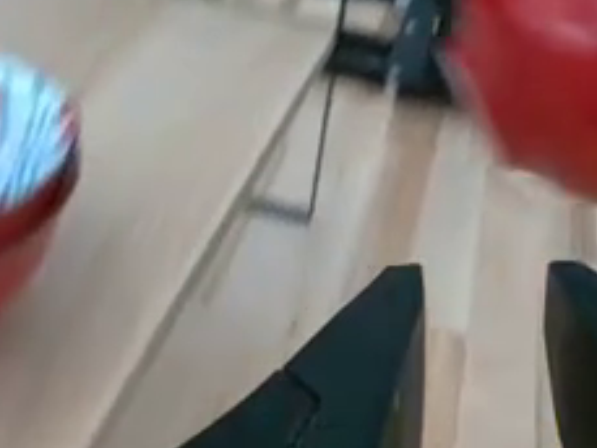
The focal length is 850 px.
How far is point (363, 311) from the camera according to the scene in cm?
9.0

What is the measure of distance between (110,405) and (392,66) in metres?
0.547

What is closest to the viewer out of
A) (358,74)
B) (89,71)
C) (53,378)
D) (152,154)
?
(53,378)

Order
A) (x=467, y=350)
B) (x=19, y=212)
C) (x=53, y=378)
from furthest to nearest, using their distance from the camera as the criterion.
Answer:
(x=467, y=350) → (x=53, y=378) → (x=19, y=212)

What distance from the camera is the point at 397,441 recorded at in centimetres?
7.3

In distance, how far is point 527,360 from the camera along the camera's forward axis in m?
0.505

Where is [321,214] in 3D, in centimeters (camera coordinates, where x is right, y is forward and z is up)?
(1.8, 60.5, 0.7)

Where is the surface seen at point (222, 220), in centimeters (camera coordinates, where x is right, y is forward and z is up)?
(-2.9, 34.9, 0.2)

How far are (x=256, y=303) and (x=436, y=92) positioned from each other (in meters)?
0.312

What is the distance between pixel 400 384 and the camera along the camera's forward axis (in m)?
0.074

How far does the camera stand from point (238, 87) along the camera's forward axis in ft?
1.427

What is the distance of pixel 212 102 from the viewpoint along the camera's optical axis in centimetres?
42.0

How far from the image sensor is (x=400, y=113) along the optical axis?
731mm

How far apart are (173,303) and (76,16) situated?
0.236 m

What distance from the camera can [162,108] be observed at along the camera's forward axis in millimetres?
413

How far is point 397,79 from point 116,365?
522mm

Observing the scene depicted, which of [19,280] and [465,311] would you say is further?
[465,311]

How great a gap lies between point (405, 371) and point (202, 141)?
0.323 meters

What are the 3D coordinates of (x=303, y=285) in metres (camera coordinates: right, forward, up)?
(0.005, 0.545, -0.038)

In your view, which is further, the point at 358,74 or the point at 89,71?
the point at 358,74

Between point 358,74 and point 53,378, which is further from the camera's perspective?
point 358,74

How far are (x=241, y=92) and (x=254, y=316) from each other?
0.493 ft

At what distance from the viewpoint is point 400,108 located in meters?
0.736
